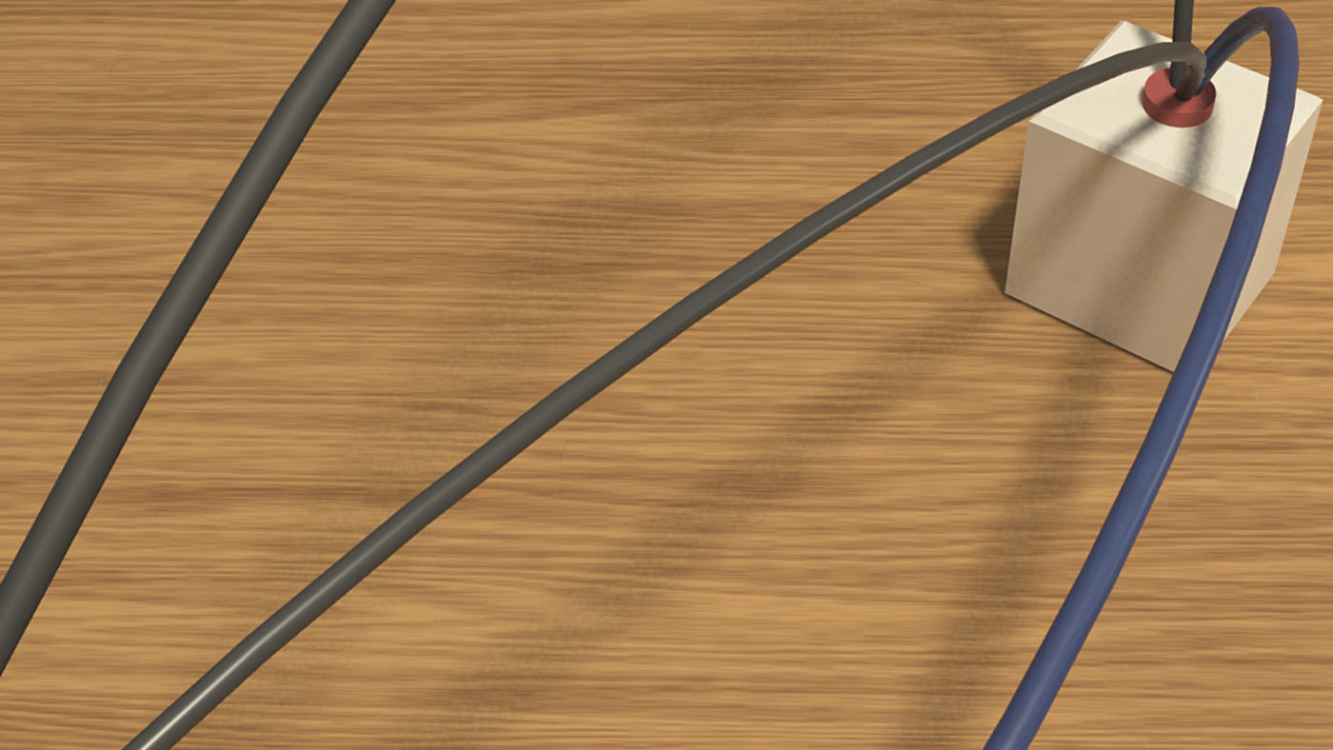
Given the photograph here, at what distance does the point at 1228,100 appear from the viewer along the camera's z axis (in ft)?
1.725

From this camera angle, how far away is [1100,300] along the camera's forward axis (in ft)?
1.811

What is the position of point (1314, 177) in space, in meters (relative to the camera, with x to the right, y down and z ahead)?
(0.198, -0.060, 0.606)

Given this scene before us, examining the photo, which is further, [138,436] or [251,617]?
[138,436]

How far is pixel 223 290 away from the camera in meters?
0.587

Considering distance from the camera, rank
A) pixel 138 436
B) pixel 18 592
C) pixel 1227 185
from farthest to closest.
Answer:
pixel 138 436 → pixel 1227 185 → pixel 18 592

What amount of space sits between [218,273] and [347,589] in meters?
0.072

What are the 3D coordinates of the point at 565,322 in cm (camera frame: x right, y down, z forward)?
(-2.9, -1.5, 57.4)

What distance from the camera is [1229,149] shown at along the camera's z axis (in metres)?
0.513

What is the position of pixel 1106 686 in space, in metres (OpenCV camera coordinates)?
(0.108, 0.076, 0.487)

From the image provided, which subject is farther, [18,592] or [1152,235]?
[1152,235]

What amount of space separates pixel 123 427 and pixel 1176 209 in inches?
13.72

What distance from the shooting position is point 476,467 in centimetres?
30.5

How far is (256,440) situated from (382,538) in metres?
0.263

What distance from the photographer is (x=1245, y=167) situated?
508mm

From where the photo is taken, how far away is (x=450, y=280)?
587 millimetres

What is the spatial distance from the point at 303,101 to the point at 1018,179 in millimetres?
400

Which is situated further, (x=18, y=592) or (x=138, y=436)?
(x=138, y=436)

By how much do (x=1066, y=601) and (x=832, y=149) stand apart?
0.312 meters

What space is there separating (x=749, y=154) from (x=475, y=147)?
87 mm

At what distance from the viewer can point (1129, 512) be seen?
33.7 centimetres

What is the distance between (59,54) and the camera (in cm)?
66.4

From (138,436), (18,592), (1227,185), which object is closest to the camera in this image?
(18,592)
